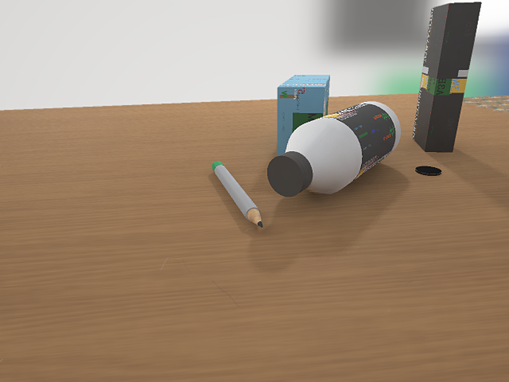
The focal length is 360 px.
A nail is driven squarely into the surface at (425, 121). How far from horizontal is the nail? 0°
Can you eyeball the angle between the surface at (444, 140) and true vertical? 0°
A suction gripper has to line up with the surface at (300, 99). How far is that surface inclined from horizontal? 90°
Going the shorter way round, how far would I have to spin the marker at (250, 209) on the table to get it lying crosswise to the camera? 72°
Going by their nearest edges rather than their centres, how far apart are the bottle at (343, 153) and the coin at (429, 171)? 1.0 in
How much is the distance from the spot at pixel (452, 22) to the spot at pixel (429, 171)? 5.7 in
